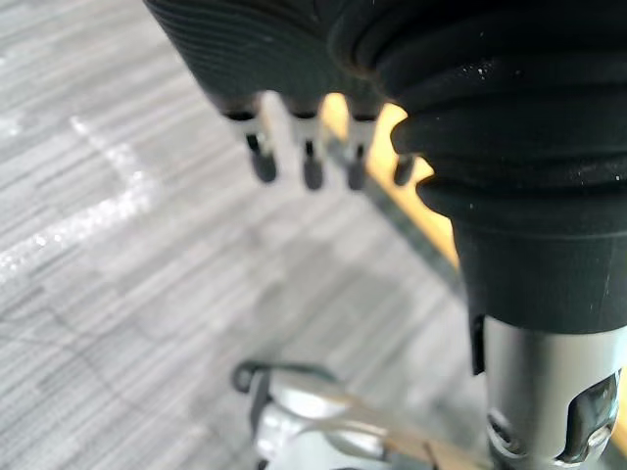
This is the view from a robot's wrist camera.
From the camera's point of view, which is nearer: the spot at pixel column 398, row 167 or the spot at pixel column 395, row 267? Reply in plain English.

Comparing the spot at pixel column 398, row 167 and the spot at pixel column 395, row 267, the smaller distance from the camera belongs to the spot at pixel column 398, row 167.

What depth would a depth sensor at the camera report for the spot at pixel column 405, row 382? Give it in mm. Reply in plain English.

Looking through the camera, the spot at pixel column 405, row 382 is about 554 mm away.

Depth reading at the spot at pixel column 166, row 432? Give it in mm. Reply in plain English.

The camera sees the spot at pixel column 166, row 432 at a depth of 483 mm.

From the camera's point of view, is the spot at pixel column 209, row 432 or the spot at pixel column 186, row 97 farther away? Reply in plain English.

As for the spot at pixel column 186, row 97 and the spot at pixel column 209, row 432, the farther away is the spot at pixel column 186, row 97.

